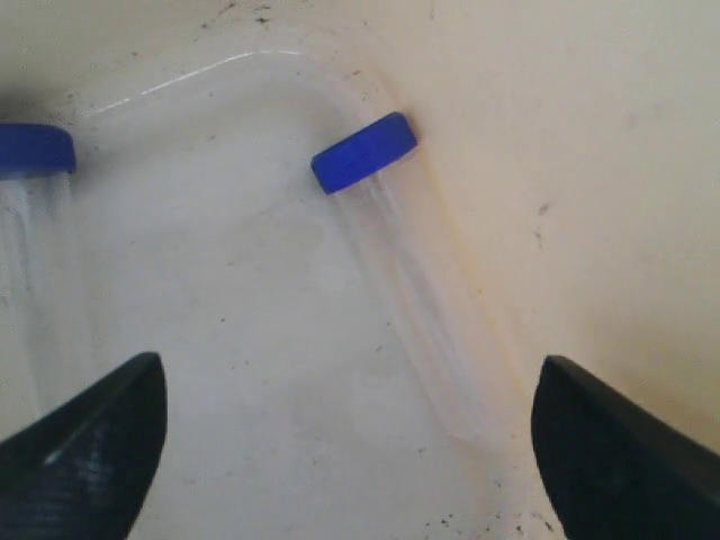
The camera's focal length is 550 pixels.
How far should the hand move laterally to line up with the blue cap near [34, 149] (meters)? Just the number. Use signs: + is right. -0.091
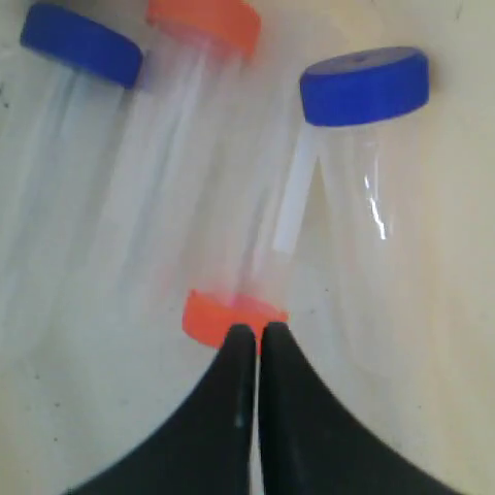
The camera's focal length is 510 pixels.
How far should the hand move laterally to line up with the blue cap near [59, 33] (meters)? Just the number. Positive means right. -0.056
